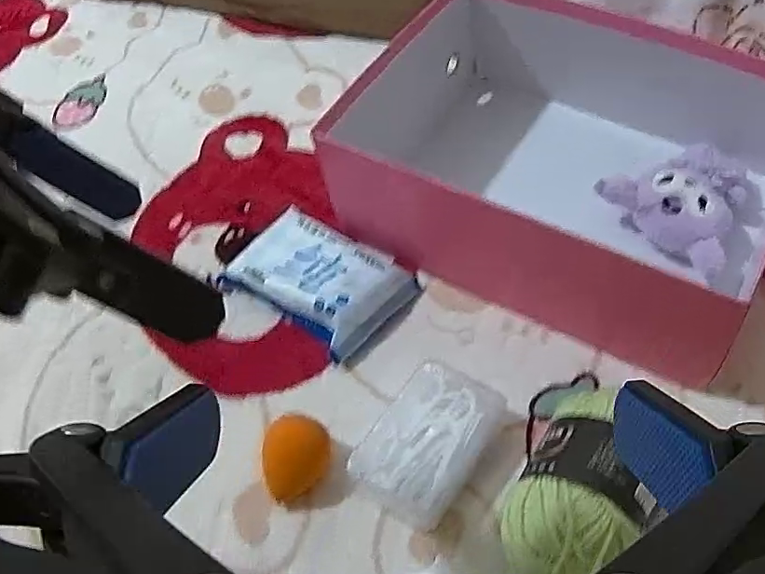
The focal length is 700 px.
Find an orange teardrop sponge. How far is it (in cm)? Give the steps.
Location: (297, 446)
Edge pixels: (262, 458), (330, 458)
Span in pixels = 330 - 262 = 68 px
Real span ≈ 3.9 cm
Depth = focal length * real span / span in pixels = 700 * 3.9 / 68 = 40.1 cm
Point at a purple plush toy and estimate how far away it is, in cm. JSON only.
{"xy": [686, 202], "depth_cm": 44.8}
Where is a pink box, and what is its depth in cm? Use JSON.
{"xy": [463, 157], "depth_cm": 55.1}
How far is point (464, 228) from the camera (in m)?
0.41
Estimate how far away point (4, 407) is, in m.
0.42
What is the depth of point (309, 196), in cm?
54.0
